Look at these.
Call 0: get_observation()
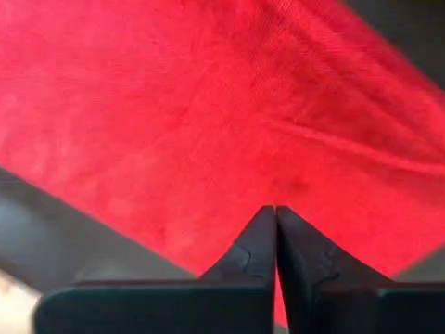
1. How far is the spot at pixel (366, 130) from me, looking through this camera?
It's 11.1 cm away.
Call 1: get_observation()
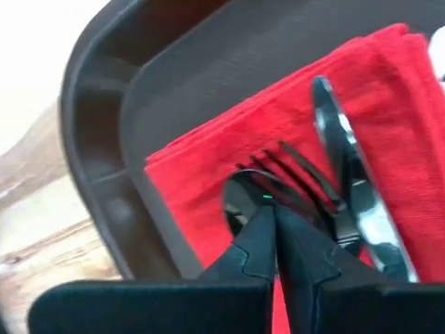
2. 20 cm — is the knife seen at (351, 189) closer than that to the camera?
Yes
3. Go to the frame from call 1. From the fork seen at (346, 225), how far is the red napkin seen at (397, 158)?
I get 3.3 cm.
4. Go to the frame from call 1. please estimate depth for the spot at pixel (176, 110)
Around 15.4 cm.
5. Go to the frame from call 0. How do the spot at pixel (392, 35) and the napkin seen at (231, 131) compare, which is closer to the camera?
The spot at pixel (392, 35) is the nearer one.
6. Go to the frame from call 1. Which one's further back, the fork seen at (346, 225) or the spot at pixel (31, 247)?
I think the spot at pixel (31, 247).
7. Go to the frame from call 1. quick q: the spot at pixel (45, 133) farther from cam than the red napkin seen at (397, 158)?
Yes
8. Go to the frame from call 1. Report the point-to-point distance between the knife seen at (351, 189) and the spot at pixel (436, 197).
I get 2.8 cm.
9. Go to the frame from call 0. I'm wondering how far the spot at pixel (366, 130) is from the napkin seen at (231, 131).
Close to 5.3 cm.
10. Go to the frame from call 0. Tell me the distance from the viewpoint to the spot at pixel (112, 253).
Roughly 16.3 cm.
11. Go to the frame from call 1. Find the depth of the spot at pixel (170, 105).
15.5 cm, roughly.
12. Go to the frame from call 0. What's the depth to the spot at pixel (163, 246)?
Its depth is about 15.4 cm.
